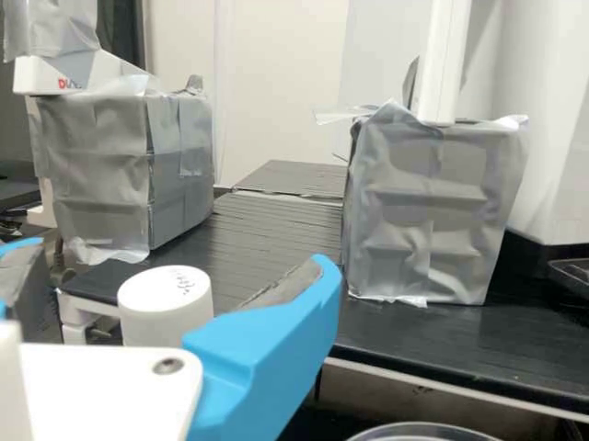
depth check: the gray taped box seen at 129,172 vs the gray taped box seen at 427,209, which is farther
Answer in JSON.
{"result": "gray taped box seen at 129,172"}
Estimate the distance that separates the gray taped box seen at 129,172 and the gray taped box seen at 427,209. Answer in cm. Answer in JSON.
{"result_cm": 20.4}
